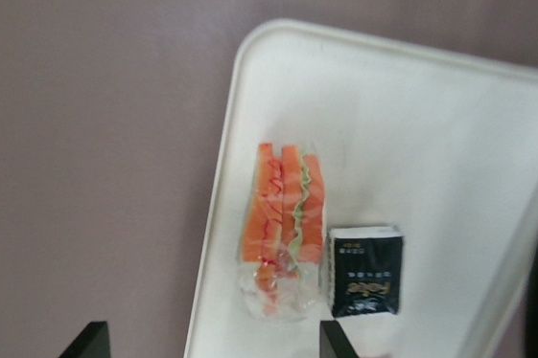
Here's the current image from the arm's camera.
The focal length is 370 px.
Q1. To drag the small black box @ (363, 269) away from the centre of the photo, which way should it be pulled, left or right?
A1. right

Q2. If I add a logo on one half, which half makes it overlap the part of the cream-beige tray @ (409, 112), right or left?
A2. right

